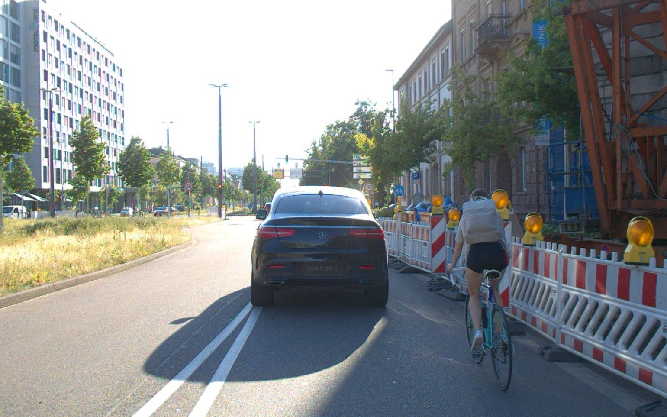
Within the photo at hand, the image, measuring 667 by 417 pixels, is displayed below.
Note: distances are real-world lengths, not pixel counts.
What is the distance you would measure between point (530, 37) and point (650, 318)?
12.7 metres

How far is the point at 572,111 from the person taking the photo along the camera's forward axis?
15739 millimetres

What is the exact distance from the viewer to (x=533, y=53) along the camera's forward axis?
51.4 feet

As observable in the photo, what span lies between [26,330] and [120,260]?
8081 millimetres

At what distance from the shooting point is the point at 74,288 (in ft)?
40.3

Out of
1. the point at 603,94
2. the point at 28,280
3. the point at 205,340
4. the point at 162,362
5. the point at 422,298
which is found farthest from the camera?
the point at 28,280

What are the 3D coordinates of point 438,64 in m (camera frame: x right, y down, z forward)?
(7.42, -9.66, 49.01)

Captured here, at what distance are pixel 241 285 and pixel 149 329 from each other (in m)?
4.44

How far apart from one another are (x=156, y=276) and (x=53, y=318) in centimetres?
523

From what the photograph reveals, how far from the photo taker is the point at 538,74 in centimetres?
1524

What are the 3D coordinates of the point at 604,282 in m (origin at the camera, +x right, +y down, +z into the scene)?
(2.43, 0.63, 6.24)

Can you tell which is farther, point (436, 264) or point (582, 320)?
point (436, 264)

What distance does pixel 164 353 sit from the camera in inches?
277

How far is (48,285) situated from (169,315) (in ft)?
12.2

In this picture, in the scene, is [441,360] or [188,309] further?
[188,309]

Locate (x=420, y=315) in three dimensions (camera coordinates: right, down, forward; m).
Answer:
(1.20, 1.40, 9.58)

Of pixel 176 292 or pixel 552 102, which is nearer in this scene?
pixel 176 292

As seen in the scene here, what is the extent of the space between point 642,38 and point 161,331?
23.5 ft

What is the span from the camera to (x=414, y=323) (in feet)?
29.4

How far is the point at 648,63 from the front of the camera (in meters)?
10.7

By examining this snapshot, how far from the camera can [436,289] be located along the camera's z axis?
12435 mm

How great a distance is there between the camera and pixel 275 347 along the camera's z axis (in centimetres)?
741

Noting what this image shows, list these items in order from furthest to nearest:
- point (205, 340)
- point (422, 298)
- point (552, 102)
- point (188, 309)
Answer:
point (552, 102) → point (422, 298) → point (188, 309) → point (205, 340)
